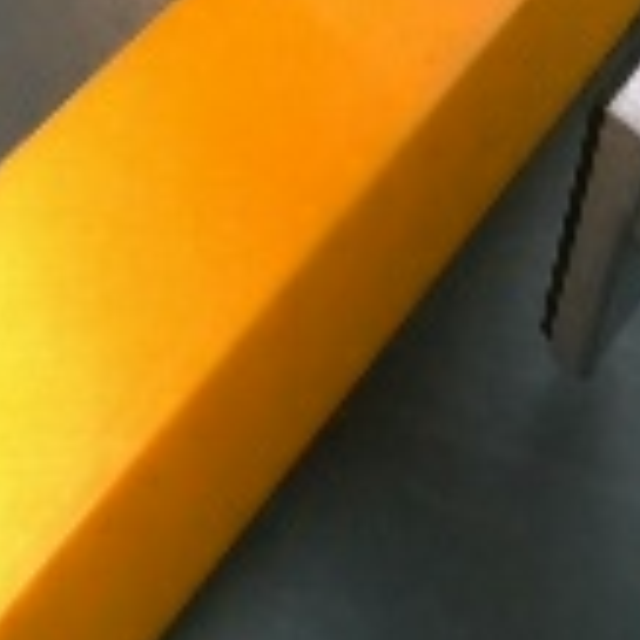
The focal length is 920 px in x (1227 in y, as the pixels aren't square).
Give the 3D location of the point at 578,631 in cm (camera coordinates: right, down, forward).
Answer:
(3.6, 3.3, 12.9)

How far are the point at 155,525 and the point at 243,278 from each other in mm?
24

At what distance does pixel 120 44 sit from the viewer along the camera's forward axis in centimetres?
17.8

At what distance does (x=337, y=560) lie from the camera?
0.439 ft

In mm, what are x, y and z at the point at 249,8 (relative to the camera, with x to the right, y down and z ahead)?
(-10, -33, 128)

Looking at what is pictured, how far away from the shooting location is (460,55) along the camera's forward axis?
4.89 inches

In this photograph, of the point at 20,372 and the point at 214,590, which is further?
the point at 214,590

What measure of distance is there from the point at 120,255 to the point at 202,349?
0.048 feet

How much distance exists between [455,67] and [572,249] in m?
0.024

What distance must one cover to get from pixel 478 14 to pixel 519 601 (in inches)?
2.47

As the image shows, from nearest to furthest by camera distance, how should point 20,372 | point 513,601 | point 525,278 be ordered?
1. point 20,372
2. point 513,601
3. point 525,278

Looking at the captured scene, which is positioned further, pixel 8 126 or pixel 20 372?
pixel 8 126

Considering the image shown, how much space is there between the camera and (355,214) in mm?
116

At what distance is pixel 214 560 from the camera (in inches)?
5.06

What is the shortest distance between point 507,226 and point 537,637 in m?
0.054

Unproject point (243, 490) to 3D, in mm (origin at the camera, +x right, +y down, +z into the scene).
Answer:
(-10, 17, 124)

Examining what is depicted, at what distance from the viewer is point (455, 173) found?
0.135m

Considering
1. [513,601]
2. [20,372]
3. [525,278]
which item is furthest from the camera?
[525,278]

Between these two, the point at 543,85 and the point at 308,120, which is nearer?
the point at 308,120

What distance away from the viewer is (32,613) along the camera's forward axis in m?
0.097

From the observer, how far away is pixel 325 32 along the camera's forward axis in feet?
0.415

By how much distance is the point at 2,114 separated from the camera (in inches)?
6.72
